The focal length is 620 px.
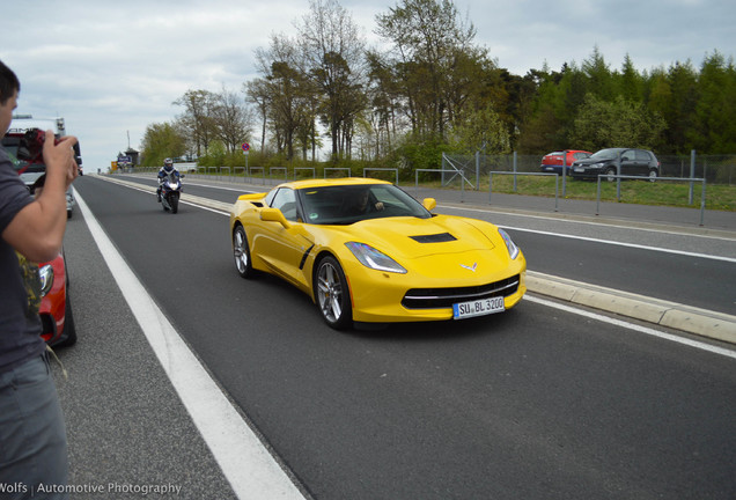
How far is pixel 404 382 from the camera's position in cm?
421

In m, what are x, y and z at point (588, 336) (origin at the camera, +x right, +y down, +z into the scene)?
(1.84, 0.72, 5.14)

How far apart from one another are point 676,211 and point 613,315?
11.6 metres

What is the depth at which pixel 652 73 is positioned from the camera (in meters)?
68.4

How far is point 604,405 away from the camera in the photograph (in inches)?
148

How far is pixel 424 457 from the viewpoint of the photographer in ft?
10.3

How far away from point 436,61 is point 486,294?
114 ft

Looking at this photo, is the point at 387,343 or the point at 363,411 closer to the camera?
the point at 363,411

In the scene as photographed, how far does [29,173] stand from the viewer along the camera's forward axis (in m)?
16.4

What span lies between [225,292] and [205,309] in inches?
32.8

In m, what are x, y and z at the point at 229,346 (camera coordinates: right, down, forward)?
(-1.15, 0.80, 5.12)

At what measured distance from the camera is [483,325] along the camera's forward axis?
5457 mm

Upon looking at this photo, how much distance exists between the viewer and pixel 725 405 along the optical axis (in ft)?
12.1

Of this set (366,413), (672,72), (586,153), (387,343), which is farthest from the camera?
(672,72)

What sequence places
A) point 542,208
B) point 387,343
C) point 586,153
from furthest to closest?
point 586,153 > point 542,208 > point 387,343

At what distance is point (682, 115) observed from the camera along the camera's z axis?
54281 millimetres

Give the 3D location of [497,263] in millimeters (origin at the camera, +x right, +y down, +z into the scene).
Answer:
(1134, 117, 5410)

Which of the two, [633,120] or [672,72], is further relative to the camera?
[672,72]

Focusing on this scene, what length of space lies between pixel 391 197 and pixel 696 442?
4261mm

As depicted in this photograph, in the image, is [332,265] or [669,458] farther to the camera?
[332,265]

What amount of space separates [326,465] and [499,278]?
2.68 m

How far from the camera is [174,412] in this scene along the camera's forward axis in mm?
3768

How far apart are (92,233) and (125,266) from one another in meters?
5.35
